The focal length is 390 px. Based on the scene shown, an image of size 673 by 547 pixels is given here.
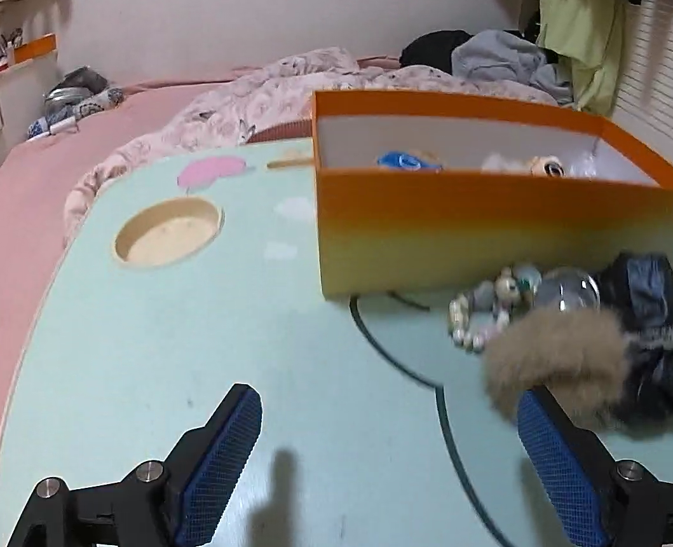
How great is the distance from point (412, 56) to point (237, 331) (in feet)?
4.588

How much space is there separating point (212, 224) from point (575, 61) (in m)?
1.107

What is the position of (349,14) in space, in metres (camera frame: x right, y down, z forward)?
(0.019, -0.945, 1.196)

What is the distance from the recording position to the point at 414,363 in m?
0.162

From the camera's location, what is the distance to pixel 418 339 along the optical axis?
0.564 ft

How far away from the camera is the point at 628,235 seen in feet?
0.580

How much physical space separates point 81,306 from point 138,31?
1552mm

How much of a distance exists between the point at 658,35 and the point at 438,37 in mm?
793

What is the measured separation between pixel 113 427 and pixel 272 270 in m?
0.117

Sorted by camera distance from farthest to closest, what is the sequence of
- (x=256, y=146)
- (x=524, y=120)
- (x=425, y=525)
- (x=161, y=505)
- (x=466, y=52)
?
(x=466, y=52), (x=256, y=146), (x=524, y=120), (x=425, y=525), (x=161, y=505)

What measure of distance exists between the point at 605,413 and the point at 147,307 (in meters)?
0.227

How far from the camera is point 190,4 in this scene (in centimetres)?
114.8

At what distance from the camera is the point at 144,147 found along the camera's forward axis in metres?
0.614

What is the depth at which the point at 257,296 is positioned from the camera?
7.72 inches

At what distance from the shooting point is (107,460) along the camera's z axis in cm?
12.6

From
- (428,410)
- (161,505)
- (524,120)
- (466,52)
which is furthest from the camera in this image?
(466,52)

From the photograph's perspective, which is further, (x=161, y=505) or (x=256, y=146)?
(x=256, y=146)

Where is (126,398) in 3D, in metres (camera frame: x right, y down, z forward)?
(-0.095, 0.054, 0.149)

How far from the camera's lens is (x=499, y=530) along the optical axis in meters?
0.105

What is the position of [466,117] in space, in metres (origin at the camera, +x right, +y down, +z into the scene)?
(0.093, -0.116, 0.259)

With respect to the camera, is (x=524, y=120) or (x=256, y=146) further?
(x=256, y=146)

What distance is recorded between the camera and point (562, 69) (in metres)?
0.949

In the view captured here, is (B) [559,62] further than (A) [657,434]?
Yes
